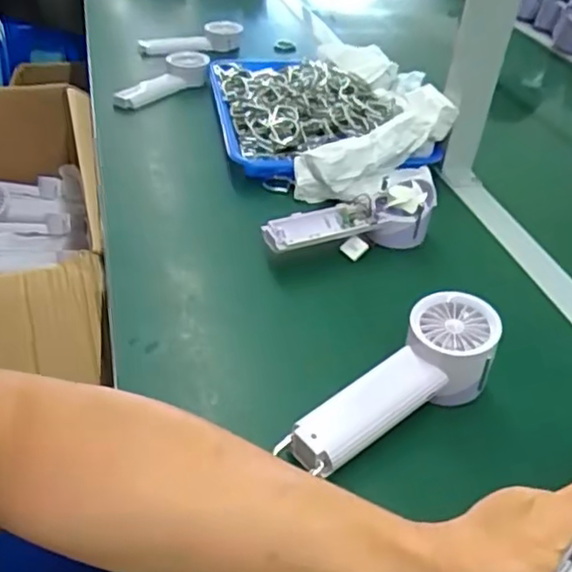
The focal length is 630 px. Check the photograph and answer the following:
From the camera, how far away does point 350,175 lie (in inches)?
27.56

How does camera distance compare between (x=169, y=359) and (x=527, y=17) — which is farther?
(x=527, y=17)

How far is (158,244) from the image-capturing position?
0.631m

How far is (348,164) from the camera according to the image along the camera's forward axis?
70.1cm

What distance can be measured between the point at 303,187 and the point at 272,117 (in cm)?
14.2

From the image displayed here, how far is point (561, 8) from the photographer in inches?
51.87

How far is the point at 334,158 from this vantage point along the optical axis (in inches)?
27.65

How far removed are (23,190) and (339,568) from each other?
0.874 meters

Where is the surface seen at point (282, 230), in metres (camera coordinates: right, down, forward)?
(-0.004, -0.052, 0.612)

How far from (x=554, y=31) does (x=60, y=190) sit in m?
1.031

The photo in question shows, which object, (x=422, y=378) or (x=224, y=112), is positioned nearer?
(x=422, y=378)

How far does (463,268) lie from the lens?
0.636 m

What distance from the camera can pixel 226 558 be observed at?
31.9cm

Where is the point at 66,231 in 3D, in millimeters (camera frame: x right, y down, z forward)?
(-315, -76, 903)

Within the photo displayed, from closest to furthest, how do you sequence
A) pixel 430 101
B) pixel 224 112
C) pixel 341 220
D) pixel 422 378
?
pixel 422 378
pixel 341 220
pixel 430 101
pixel 224 112

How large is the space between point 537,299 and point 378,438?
0.818 ft

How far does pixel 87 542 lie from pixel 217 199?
0.439 metres

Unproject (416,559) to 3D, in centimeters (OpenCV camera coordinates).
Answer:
(6.4, 13.5, 30.1)

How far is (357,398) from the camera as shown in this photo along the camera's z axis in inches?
16.79

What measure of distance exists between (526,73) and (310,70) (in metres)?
0.953

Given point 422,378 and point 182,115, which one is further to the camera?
point 182,115

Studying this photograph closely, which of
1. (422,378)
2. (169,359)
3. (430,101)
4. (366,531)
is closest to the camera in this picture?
(366,531)

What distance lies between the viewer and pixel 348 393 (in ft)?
1.416
